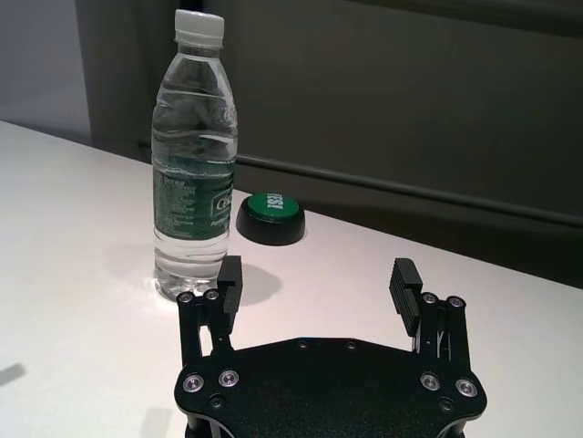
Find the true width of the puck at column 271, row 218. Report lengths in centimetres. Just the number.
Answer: 8
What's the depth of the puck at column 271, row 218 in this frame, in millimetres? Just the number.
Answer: 400
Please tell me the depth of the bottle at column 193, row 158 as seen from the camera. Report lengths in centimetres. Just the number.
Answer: 24
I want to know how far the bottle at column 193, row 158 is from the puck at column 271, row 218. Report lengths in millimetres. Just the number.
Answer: 166
